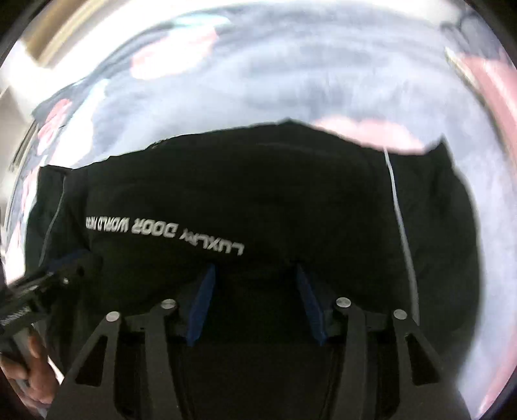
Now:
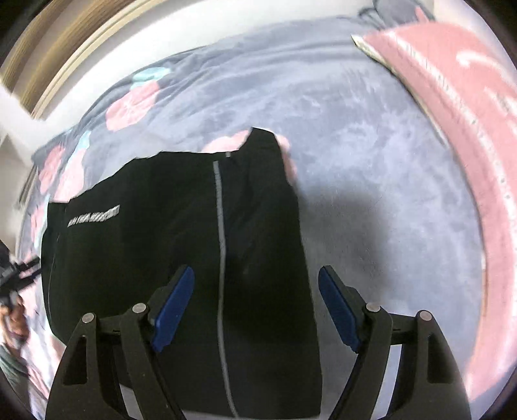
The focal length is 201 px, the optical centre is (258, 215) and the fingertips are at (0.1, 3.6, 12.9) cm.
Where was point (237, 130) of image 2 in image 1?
[363, 115]
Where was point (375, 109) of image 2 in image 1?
[481, 143]
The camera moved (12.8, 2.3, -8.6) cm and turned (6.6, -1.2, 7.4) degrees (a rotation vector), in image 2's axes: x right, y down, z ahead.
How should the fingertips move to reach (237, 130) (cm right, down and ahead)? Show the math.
Match in image 1: (363, 115)
Lens distortion: too large to triangulate
Depth ≈ 25.9 cm
Right of the camera ≈ -2.9 cm
Down from the camera ≈ -11.7 cm
Offset = (right, down, depth) − fingertips = (-2.9, -11.7, 25.9) − (0.1, 3.6, 12.9) = (-3.0, -15.3, 13.0) cm
Between the fingers? no
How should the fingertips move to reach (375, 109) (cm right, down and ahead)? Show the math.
Match in image 1: (481, 143)
Lens distortion: too large to triangulate
Depth ≈ 21.4 cm
Right of the camera ≈ 16.3 cm
Down from the camera ≈ -14.7 cm
Offset = (right, down, depth) − fingertips = (16.3, -14.7, 21.4) − (0.1, 3.6, 12.9) = (16.2, -18.3, 8.5) cm
Between the fingers? no
